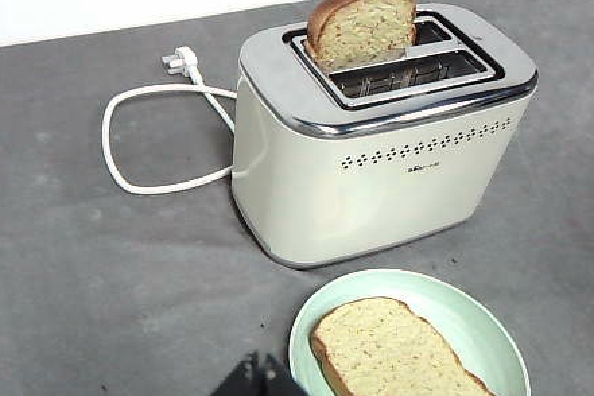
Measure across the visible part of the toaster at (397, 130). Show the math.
Real size ≈ 25.7 cm
Edges: (233, 155), (522, 111)
Size in the image = √((522 − 233)² + (155 − 111)²) = 292 px
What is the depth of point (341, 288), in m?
0.551
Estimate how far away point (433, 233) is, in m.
0.628
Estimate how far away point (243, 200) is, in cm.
60.4
